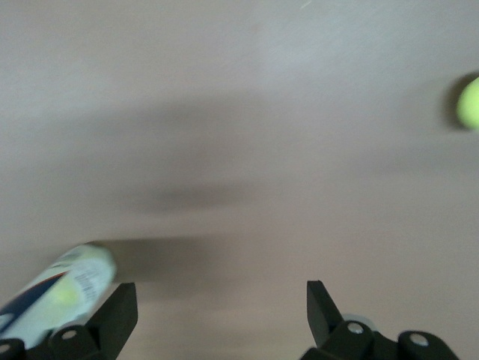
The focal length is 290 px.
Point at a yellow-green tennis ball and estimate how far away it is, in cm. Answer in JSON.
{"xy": [468, 104], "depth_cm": 32.2}
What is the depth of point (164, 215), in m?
0.401
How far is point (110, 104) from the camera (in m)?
0.354
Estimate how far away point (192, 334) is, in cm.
47.0
